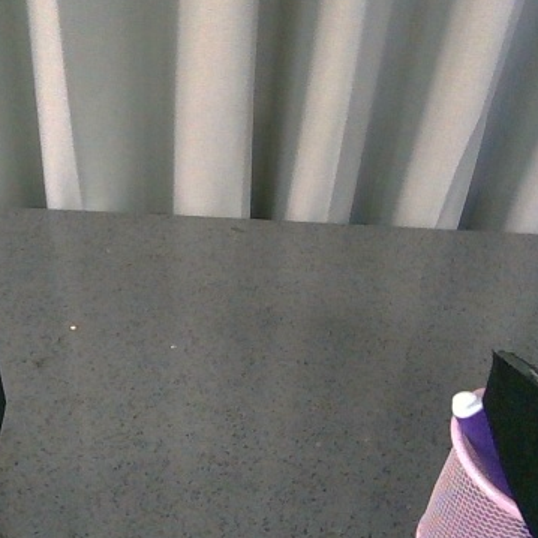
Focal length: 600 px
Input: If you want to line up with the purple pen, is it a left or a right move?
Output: Right
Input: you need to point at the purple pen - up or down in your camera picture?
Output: Down
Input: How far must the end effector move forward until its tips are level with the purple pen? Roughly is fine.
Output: Approx. 5 inches
